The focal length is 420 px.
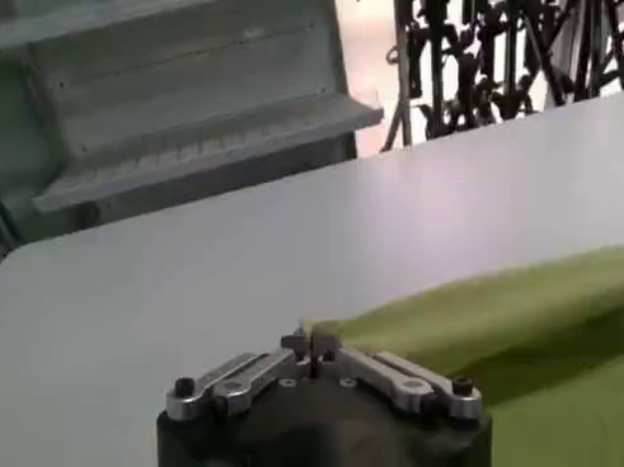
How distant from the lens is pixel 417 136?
56.56 inches

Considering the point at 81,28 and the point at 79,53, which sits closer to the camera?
the point at 81,28

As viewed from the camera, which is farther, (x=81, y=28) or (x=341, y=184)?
(x=81, y=28)

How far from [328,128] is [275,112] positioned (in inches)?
10.45

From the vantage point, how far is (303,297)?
0.35 metres

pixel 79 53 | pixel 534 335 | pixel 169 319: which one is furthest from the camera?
pixel 79 53

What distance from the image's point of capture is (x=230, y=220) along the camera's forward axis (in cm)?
51.4

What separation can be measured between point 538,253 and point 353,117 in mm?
799

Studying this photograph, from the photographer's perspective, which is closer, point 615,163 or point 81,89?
point 615,163

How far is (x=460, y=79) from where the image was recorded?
1.15m

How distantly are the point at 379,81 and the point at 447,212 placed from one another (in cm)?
116.6

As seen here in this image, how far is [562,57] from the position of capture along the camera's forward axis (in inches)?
61.87

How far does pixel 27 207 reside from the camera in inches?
37.23

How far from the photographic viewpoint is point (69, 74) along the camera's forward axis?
3.837ft

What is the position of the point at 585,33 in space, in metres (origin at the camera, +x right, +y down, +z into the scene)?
(0.844, -0.620, 1.359)

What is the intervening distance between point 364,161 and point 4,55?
1033 mm

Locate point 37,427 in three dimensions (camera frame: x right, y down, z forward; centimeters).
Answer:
(-18.9, 13.3, 27.3)

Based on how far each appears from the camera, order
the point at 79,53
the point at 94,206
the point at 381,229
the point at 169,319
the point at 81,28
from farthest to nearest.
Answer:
the point at 94,206 → the point at 79,53 → the point at 81,28 → the point at 381,229 → the point at 169,319

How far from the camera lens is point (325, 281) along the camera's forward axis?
37.0 centimetres

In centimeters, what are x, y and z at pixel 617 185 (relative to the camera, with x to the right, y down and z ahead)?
(29.9, -4.7, 43.2)

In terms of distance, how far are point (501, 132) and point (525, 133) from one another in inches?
1.27

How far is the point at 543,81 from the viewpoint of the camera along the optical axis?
1.49 m

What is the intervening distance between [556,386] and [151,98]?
4.229 ft
